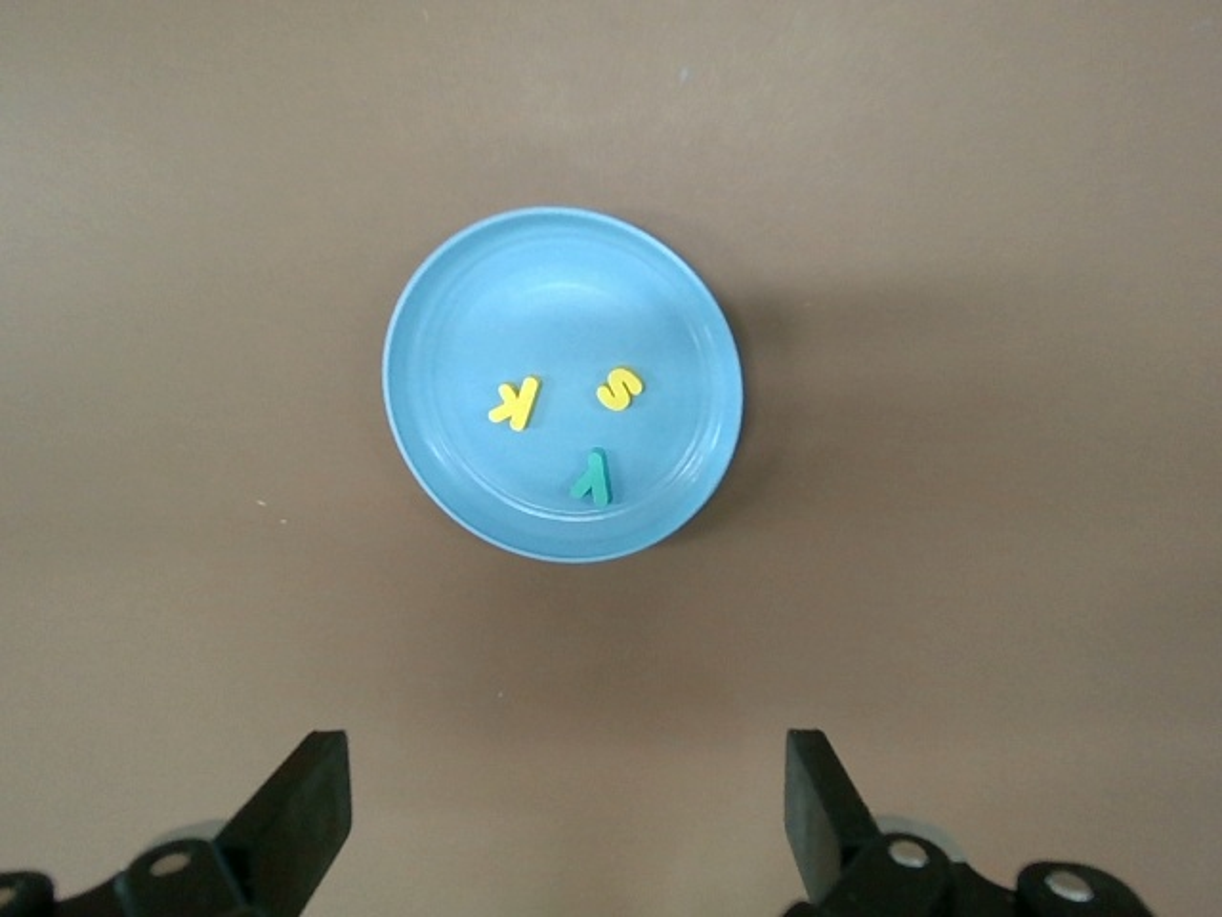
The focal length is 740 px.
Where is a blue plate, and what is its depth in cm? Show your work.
Location: (562, 297)
Edges: (384, 384), (741, 384)
Size in pixels = 741 - 384 = 357 px
True size: about 19.5 cm
Distance from the camera = focal length * true size / size in pixels = 740 * 19.5 / 357 = 40.4 cm
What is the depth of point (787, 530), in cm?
43.6
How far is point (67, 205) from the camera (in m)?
0.420
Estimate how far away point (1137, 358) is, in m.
0.380
